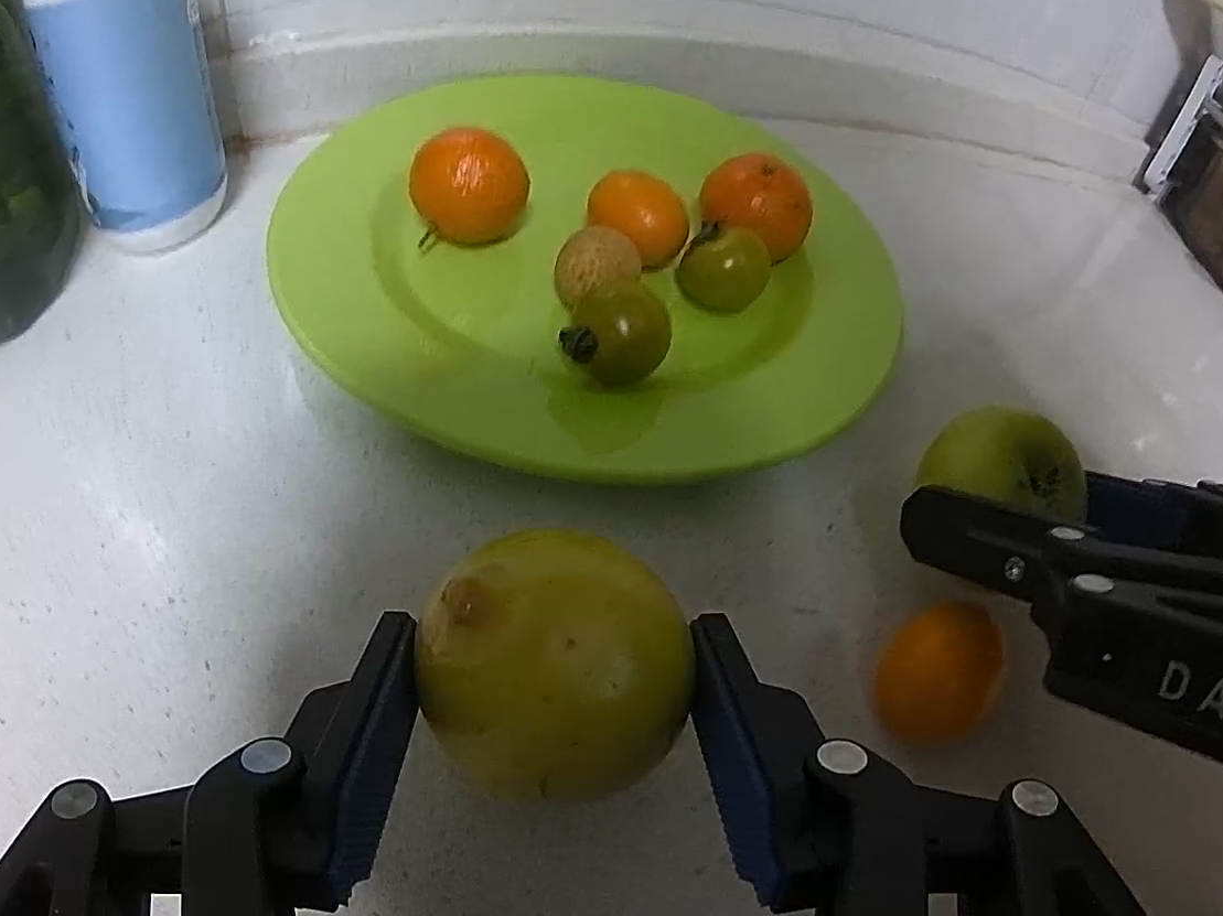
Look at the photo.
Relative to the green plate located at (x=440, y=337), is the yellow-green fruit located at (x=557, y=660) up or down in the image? Down
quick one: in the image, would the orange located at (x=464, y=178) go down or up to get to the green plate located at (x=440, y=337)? Down
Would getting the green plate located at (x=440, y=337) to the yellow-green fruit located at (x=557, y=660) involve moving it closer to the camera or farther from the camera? Closer
